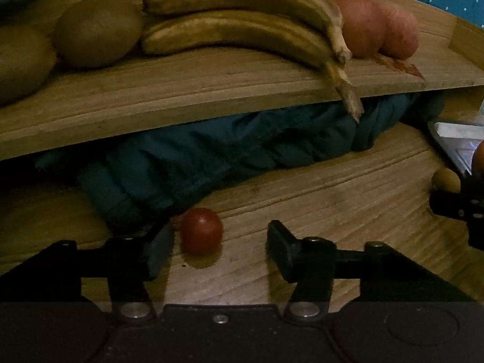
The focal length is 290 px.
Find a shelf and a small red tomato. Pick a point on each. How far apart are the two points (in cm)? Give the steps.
Shelf: at (179, 92), depth ≈ 16.5 cm
Small red tomato: at (201, 231), depth ≈ 14.8 cm
Difference in the image plane ≈ 7.8 cm
Depth difference = 16.5 - 14.8 = 1.7 cm
Straight-line distance = √(difference in the image plane² + depth difference²) = √(7.8² + 1.7²) = 8.0 cm
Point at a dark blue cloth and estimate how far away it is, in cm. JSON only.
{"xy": [217, 154], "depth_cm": 16.9}
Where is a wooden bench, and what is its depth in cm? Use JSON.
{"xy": [333, 212], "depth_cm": 18.8}
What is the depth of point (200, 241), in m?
0.15
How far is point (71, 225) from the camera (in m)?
0.16
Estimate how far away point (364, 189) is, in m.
0.20
